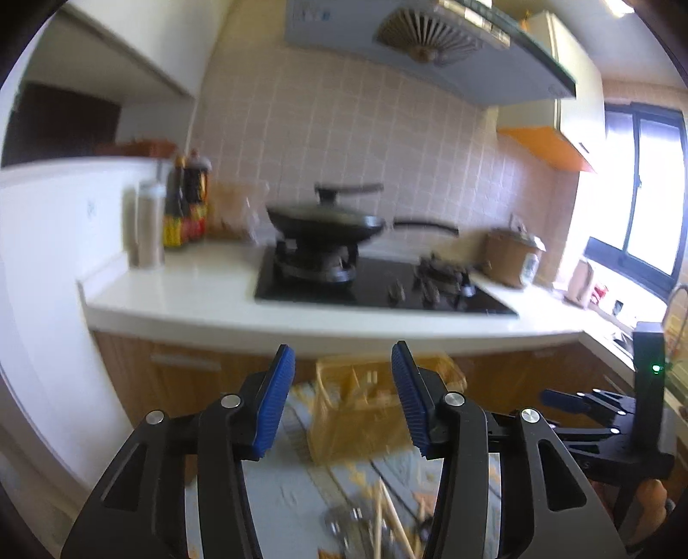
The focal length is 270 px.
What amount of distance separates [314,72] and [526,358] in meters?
1.20

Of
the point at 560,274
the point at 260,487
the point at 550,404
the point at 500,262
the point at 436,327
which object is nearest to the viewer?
the point at 550,404

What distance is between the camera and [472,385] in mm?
626

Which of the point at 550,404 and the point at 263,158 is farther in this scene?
the point at 263,158

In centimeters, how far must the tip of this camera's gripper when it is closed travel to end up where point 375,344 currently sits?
33.6

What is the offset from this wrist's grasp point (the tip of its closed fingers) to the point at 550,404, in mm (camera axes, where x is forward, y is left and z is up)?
(63, -217, -90)

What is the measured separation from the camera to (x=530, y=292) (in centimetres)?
100.4

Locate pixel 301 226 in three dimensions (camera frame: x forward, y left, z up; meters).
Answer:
(0.570, 0.093, 0.130)

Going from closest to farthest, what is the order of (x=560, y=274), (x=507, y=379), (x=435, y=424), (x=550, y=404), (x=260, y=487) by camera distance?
(x=435, y=424) → (x=550, y=404) → (x=260, y=487) → (x=507, y=379) → (x=560, y=274)

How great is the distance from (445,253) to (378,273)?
0.51 meters

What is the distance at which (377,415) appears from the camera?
0.27m

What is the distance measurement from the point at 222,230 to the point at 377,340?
65.5 cm

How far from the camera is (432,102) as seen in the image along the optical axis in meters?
0.84

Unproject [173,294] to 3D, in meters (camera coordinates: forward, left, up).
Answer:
(0.427, 0.324, -0.017)

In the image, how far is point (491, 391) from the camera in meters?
0.67

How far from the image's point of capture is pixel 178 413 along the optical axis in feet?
1.50

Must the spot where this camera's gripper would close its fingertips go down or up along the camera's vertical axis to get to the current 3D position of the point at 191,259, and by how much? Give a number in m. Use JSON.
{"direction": "up", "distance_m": 0.104}

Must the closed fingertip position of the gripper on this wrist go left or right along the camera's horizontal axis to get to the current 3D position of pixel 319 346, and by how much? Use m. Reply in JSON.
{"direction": "left", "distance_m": 0.041}

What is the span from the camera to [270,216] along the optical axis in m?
0.61

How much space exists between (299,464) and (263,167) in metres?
0.87

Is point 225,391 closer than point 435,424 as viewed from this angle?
No

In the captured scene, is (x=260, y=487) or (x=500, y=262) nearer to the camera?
(x=260, y=487)

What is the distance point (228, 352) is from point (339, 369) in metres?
0.22

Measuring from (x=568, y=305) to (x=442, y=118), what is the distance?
1061mm

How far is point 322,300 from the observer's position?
0.53 m

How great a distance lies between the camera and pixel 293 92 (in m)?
0.74

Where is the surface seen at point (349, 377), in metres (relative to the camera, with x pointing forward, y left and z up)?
(0.323, -0.008, -0.117)
